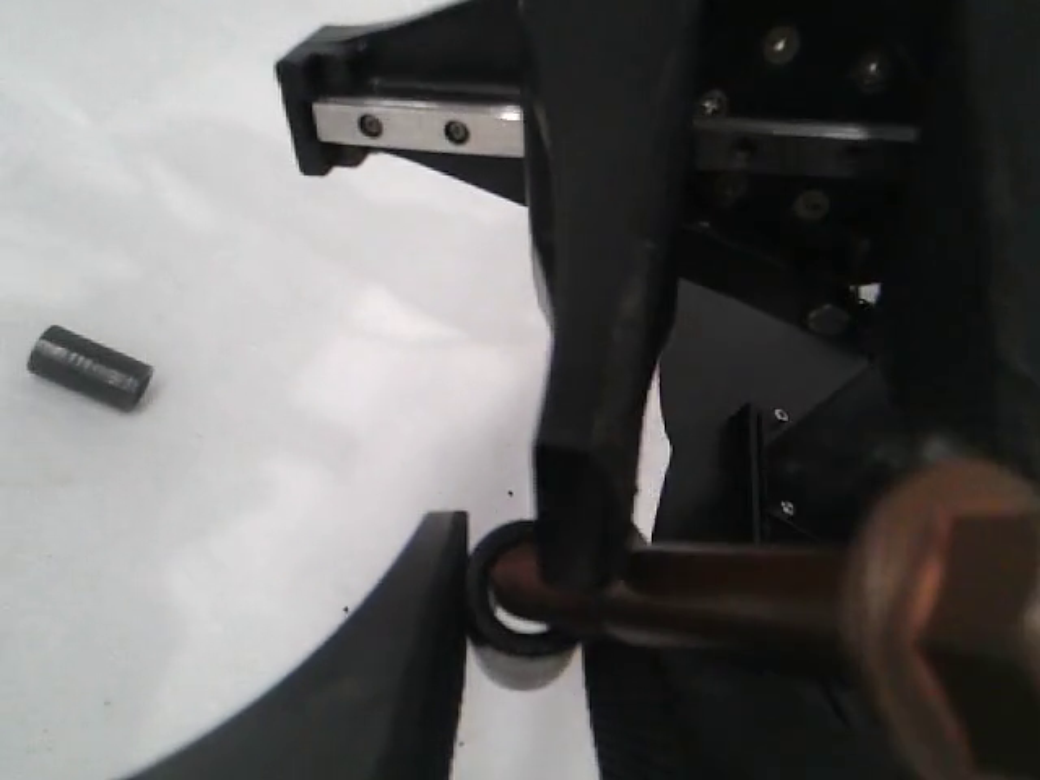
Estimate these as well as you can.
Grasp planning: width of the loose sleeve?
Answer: 0.6 inches
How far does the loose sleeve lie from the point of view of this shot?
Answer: 10.0 inches
